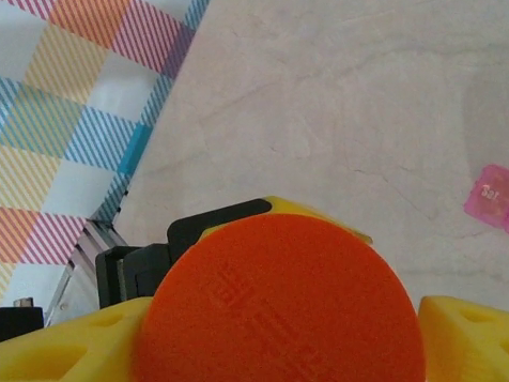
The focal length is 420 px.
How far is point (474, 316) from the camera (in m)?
0.079
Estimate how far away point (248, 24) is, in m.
0.537
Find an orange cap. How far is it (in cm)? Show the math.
Pixel: (281, 317)
Edge pixels: (147, 315), (415, 315)
Apparent span = 415 − 147 = 268 px
True span ≈ 5.0 cm
Distance from the camera = focal length × true span / apparent span = 420 × 5.0 / 268 = 7.8 cm
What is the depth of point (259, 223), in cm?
8.1
